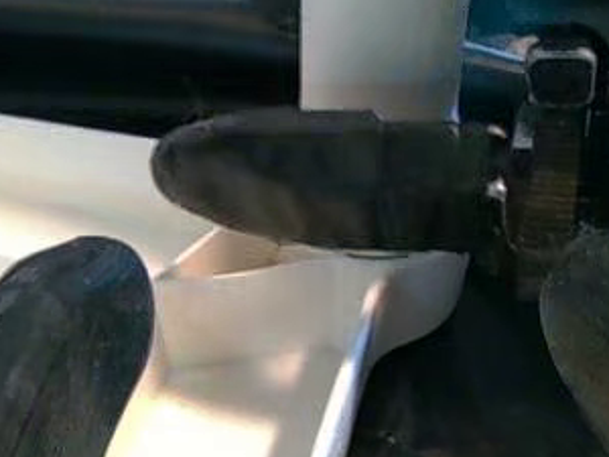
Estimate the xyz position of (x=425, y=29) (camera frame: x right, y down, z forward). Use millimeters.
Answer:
(25, -41, 172)

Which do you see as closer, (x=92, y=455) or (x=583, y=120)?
(x=92, y=455)

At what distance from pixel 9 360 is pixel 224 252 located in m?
0.142

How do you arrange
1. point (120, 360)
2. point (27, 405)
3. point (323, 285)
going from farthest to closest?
1. point (323, 285)
2. point (120, 360)
3. point (27, 405)

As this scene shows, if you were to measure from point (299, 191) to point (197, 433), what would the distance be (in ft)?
0.217

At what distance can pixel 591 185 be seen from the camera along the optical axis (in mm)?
154

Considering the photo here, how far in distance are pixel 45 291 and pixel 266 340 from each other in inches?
5.15

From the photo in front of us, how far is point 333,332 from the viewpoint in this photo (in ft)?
0.671

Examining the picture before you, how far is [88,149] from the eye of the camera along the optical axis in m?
0.221

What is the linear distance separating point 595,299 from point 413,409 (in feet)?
0.414

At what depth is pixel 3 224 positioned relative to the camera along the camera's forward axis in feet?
0.750

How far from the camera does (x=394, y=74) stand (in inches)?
6.93

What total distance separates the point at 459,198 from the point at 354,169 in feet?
0.069

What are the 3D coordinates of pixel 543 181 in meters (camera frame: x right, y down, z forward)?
(0.043, -0.008, 0.149)

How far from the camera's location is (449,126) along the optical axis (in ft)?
0.518

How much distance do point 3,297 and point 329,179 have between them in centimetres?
9.7

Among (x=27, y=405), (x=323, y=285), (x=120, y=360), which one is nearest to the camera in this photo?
(x=27, y=405)

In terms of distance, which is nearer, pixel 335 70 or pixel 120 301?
pixel 120 301

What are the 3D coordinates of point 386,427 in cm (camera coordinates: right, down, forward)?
(2.1, 5.0, 20.8)

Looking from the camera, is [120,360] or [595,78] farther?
[595,78]

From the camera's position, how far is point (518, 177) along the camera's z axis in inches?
5.99

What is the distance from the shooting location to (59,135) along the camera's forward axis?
0.731 ft

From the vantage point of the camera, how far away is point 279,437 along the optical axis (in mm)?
193
